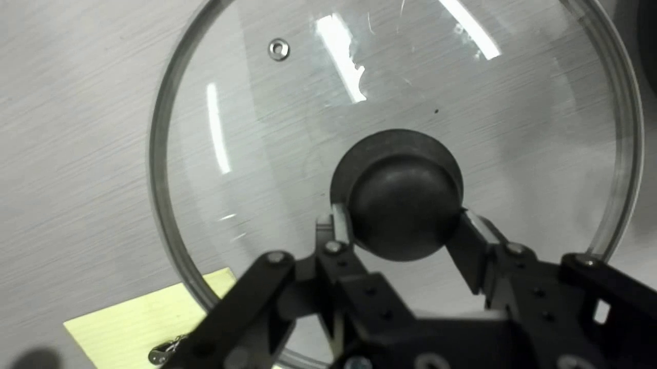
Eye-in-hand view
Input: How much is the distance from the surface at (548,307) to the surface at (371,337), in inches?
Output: 1.8 inches
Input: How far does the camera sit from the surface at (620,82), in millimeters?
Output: 188 millimeters
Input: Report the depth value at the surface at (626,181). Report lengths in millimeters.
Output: 200 millimeters
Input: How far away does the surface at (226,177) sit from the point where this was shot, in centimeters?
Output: 35.7 centimeters
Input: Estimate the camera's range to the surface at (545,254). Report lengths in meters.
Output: 0.360 meters
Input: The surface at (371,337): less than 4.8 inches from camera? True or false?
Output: true
